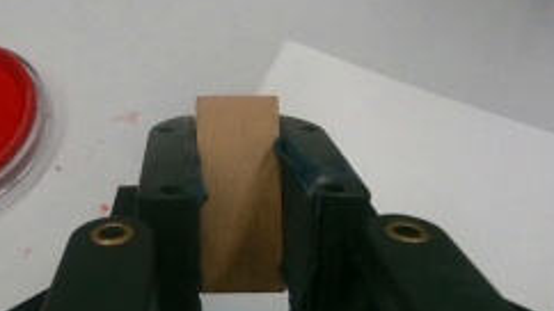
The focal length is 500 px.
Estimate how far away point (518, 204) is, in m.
0.186
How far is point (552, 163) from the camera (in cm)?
19.2
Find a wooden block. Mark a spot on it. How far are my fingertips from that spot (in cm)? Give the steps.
Where the fingertips would meet: pixel (228, 171), depth ≈ 10.8 cm
Wooden block: pixel (236, 120), depth ≈ 10.0 cm
Ahead = object depth − fingertip depth = 10.0 − 10.8 = -0.8 cm
Right of the fingertips ≈ 0.1 cm
Down from the fingertips ≈ -1.0 cm
Total distance = √(ahead² + right² + down²) = √((-0.8)² + 0.1² + (-1.0)²) = 1.3 cm
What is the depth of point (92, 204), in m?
0.200
